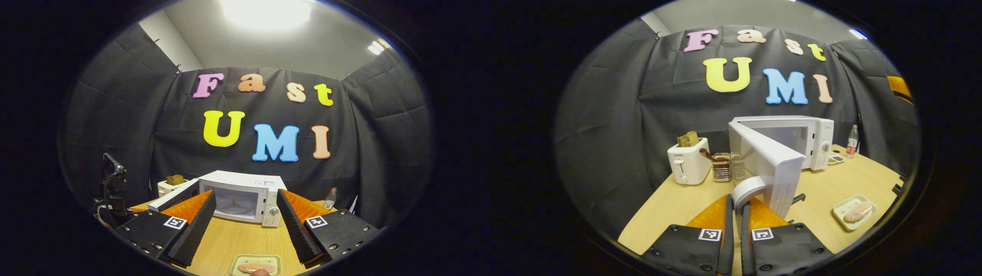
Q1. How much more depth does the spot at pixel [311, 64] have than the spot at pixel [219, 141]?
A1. About 84.0 centimeters

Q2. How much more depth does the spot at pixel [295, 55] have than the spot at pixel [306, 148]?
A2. About 80.6 centimeters

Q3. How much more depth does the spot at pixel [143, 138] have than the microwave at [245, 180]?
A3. About 28.2 centimeters

